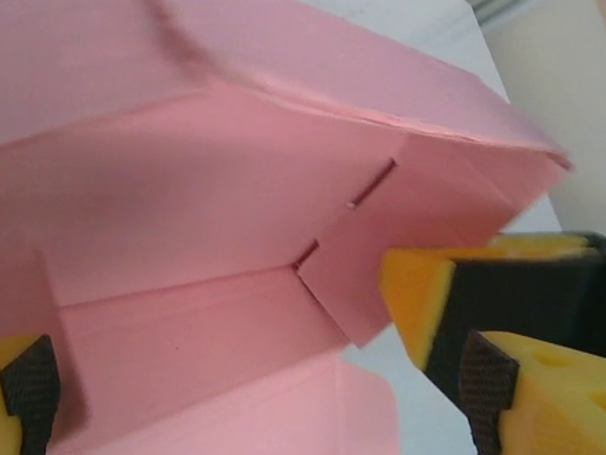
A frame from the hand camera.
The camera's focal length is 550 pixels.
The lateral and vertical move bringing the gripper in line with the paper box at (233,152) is 0.6 centimeters left and 1.5 centimeters up.
